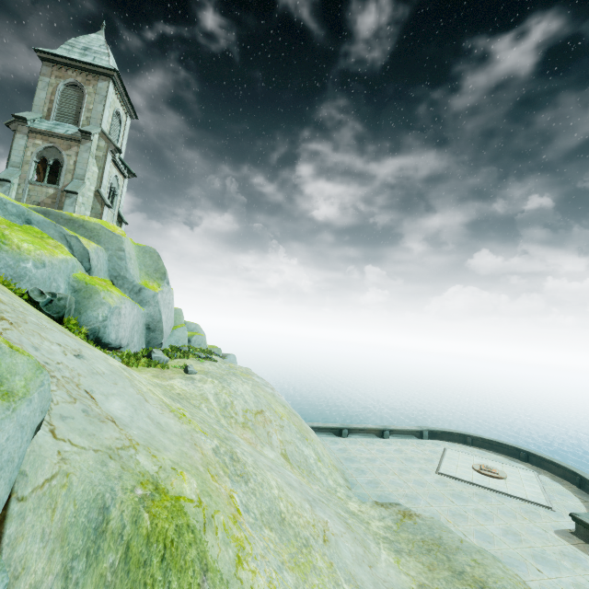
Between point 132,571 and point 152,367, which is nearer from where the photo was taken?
point 132,571

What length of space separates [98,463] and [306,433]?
47.4 feet

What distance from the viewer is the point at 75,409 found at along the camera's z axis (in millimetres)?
5102

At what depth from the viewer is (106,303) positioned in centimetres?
1337

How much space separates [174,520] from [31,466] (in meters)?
2.12

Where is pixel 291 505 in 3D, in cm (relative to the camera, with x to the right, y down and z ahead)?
(-9, 621, 866)

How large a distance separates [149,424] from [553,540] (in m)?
18.2

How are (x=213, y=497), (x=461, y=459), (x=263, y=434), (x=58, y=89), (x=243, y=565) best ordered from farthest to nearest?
(x=58, y=89), (x=461, y=459), (x=263, y=434), (x=213, y=497), (x=243, y=565)

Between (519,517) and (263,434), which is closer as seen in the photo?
(263,434)

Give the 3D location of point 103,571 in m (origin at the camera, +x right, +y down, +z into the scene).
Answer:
(-2.50, 3.63, 3.85)

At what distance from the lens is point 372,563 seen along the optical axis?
935 centimetres

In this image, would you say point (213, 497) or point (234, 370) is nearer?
point (213, 497)

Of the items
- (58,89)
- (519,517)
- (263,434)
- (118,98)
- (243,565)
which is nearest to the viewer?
(243,565)

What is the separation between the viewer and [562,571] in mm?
11336

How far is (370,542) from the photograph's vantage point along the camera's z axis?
409 inches

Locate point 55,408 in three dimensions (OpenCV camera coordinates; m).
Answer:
(-3.91, 1.86, 4.82)

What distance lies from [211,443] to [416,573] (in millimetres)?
8406

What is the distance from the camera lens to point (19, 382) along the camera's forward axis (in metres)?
3.93

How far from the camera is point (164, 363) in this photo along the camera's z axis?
1572 cm

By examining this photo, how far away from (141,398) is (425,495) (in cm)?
1624

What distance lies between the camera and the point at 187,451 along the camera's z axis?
6637 mm

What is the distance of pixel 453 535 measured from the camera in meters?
12.2

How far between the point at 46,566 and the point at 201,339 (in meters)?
20.9
